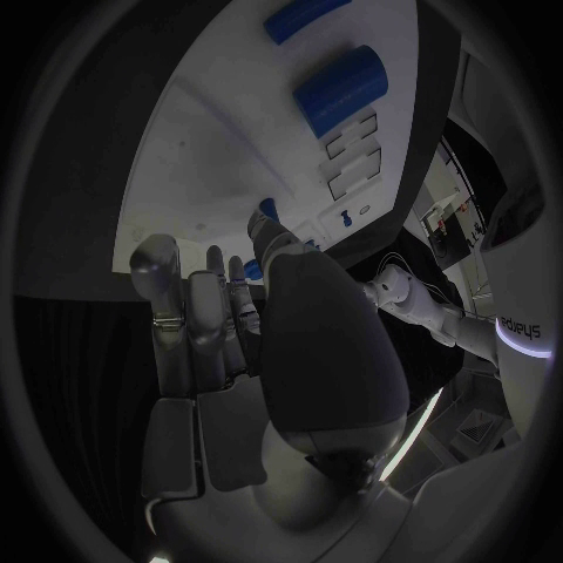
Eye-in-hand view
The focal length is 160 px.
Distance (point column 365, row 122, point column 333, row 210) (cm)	12.8
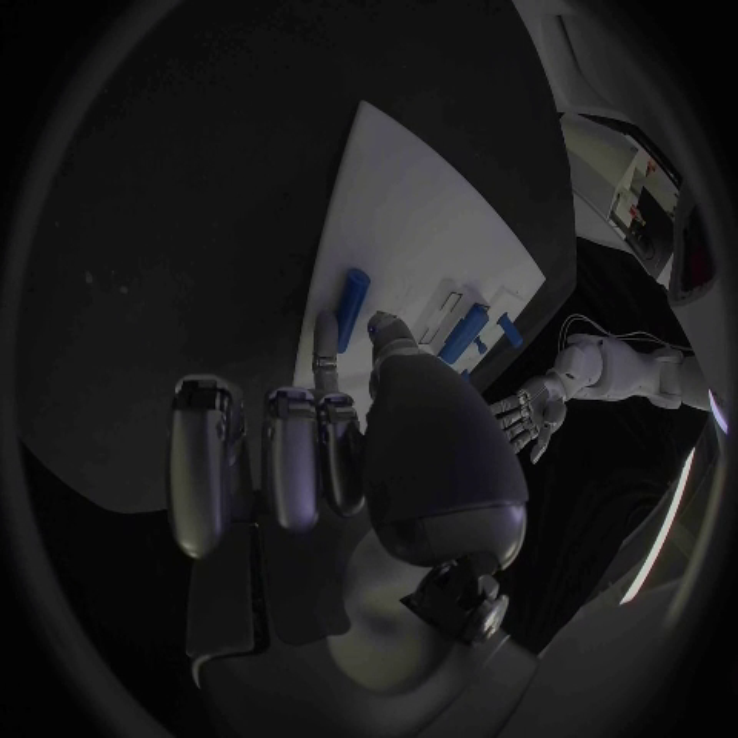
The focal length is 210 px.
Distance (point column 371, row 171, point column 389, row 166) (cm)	1.0
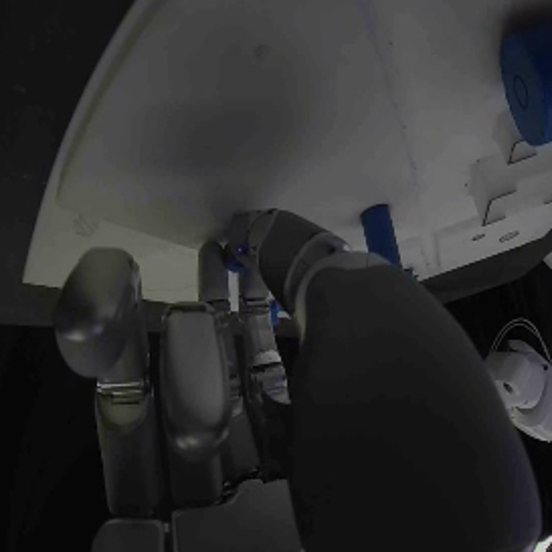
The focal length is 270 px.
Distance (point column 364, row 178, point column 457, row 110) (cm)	4.8
